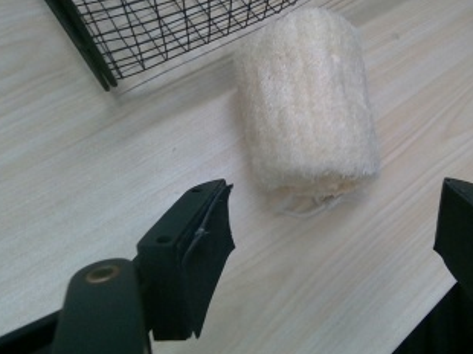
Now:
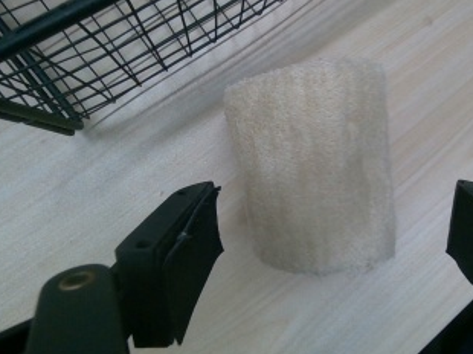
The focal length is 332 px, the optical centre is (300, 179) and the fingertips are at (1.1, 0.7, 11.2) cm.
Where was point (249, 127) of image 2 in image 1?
[254, 62]
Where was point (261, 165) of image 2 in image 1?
[263, 89]
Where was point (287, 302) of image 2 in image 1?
[285, 257]
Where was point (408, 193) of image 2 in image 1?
[392, 164]
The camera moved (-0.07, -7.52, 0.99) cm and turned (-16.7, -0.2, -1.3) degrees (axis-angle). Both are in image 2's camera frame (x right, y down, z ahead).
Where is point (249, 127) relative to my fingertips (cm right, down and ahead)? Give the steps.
In image 1: (254, 62)
Lens distortion: small
Without the rotation = (254, 62) rotated by (16.7, 0.2, 1.3) degrees = (252, -64)
Disparity in y = -64 − 127 = -191 px
Pixels from centre = -64 − 179 = -243 px
Depth = (focal length × move down − pixels from centre × move ahead) ÷ disparity = (332 × (-7.52) − (-243) × 0.99) ÷ (-191) = (-2496.64 − (-240.57)) ÷ (-191) = -2256.07 ÷ (-191) = 11.8 cm
Right of the camera = (x − centre x) × depth ÷ focal length = (249 − 300) × 11.8 ÷ 332 = -1.8 cm
Down from the camera = (y − centre y) × depth ÷ focal length = (127 − 179) × 11.8 ÷ 332 = -1.8 cm
From the fingertips = (right, down, depth) − fingertips = (-1.8, -1.8, 11.8) − (1.1, 0.7, 11.2) = (-2.9, -2.5, 0.6) cm
Between the fingers? no
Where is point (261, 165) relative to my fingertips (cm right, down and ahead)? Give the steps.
In image 1: (263, 89)
Lens distortion: small
Without the rotation = (263, 89) rotated by (16.7, 0.2, 1.3) degrees = (263, -28)
Disparity in y = -28 − 165 = -193 px
Pixels from centre = -28 − 179 = -207 px
Depth = (focal length × move down − pixels from centre × move ahead) ÷ disparity = (332 × (-7.52) − (-207) × 0.99) ÷ (-193) = (-2496.64 − (-204.93)) ÷ (-193) = -2291.71 ÷ (-193) = 11.9 cm
Right of the camera = (x − centre x) × depth ÷ focal length = (261 − 300) × 11.9 ÷ 332 = -1.4 cm
Down from the camera = (y − centre y) × depth ÷ focal length = (165 − 179) × 11.9 ÷ 332 = -0.5 cm
From the fingertips = (right, down, depth) − fingertips = (-1.4, -0.5, 11.9) − (1.1, 0.7, 11.2) = (-2.5, -1.2, 0.7) cm
Between the fingers? maybe
